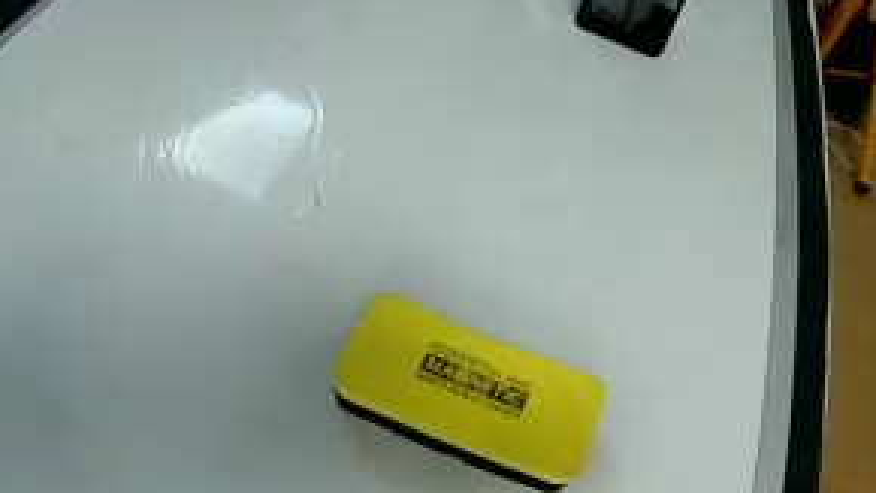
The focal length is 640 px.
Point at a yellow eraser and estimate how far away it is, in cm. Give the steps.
Position in the image: (515, 412)
Edges: (349, 345), (592, 444)
Apparent size = √((592 − 349)² + (444 − 345)²) = 262 px
True size ≈ 10.9 cm
Depth = focal length × true size / apparent size = 640 × 10.9 / 262 = 26.6 cm
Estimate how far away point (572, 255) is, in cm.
33.8
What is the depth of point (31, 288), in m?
0.251
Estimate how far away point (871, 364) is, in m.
1.347
